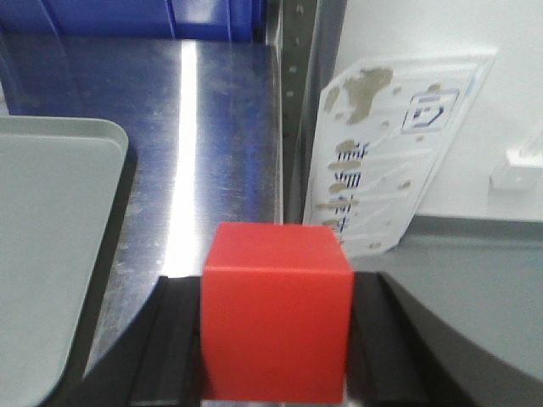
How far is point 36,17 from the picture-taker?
44.9 cm

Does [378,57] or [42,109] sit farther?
[378,57]

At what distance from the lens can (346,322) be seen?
0.09 metres

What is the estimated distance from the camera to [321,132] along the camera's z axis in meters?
0.83

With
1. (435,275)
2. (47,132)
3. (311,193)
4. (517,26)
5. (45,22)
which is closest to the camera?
(47,132)

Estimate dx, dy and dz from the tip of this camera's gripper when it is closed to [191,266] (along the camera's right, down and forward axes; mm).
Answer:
(-59, 26, 180)

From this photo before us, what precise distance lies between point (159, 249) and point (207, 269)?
23.2 centimetres

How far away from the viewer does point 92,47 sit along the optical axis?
0.45m

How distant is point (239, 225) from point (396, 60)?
0.69 metres

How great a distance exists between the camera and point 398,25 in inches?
26.68

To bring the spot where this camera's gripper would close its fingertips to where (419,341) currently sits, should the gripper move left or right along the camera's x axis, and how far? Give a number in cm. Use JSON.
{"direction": "right", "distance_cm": 2.9}

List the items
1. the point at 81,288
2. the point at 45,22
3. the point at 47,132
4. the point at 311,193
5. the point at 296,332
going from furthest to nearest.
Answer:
the point at 311,193
the point at 45,22
the point at 47,132
the point at 81,288
the point at 296,332

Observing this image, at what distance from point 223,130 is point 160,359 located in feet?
1.04

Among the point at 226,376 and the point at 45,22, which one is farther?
the point at 45,22

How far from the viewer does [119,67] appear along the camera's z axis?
433 mm

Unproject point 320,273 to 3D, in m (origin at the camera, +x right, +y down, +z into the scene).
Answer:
(0.010, 0.018, 0.089)

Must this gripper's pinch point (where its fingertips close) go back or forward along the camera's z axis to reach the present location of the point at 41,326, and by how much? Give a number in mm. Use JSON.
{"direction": "forward", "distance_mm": 146}

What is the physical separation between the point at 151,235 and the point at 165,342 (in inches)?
9.47

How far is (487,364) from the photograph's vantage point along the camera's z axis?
0.259 feet

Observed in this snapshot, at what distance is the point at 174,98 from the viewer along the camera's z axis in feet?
1.33

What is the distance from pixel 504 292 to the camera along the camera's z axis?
114.6 centimetres

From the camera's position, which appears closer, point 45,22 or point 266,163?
point 266,163

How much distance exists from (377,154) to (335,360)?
84.5cm

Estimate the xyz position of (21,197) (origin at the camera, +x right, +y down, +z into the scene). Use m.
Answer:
(-0.194, 0.006, 0.324)

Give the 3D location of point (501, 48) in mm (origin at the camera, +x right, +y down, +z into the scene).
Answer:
(392, -241, 723)

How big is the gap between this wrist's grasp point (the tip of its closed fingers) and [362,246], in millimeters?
1095

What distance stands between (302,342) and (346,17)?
0.66 meters
